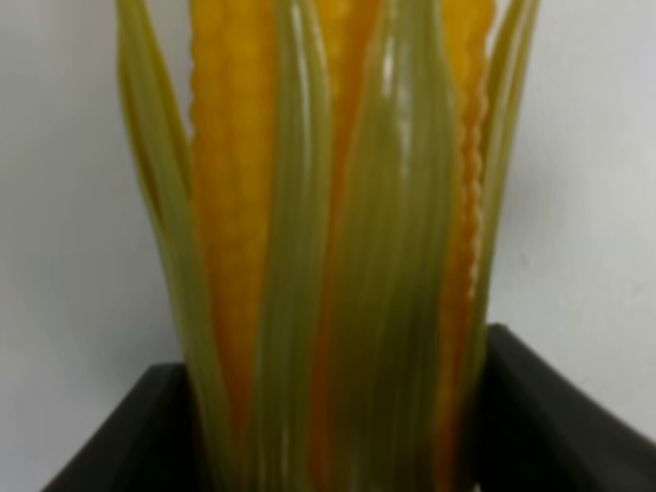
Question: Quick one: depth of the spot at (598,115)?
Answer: 14.1cm or so.

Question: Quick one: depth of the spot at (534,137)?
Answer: 14.4cm or so.

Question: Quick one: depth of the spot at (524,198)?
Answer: 14.8cm or so.

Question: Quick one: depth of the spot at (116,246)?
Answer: 15.4cm or so.

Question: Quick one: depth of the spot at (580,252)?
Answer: 15.0cm or so.

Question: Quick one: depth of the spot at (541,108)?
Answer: 14.2cm or so.

